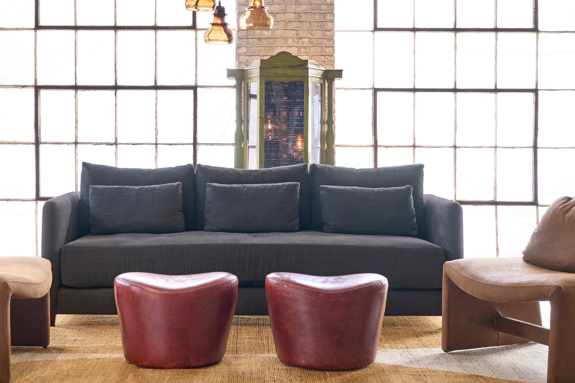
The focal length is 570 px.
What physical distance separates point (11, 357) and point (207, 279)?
1.09 metres

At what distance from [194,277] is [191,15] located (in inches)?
139

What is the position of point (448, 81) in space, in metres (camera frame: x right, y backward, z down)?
(1.62, -5.80, -1.12)

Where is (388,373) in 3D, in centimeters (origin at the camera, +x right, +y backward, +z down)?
(48, -282, 87)

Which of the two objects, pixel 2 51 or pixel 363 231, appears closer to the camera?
pixel 363 231

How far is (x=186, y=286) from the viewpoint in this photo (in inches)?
109

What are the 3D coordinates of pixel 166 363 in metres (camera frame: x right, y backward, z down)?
(-0.58, -2.79, 0.83)

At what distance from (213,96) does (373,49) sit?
1683mm

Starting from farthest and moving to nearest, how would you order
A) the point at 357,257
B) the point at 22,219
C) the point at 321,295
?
the point at 22,219
the point at 357,257
the point at 321,295

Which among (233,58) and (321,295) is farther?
(233,58)

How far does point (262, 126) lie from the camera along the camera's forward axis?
496cm

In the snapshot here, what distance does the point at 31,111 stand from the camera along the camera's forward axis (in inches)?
224

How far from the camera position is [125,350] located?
2871mm

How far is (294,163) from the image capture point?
16.4ft

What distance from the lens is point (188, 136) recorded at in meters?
5.75

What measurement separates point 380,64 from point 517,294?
11.5 ft

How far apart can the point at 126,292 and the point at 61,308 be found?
3.02ft

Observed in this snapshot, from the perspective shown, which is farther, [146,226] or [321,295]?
[146,226]

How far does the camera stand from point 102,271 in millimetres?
3465

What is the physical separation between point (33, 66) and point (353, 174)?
11.7ft

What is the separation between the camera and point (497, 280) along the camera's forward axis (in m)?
2.82

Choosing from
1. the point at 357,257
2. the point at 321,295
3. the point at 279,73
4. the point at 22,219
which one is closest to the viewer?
the point at 321,295

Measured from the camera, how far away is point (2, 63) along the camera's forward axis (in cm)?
565
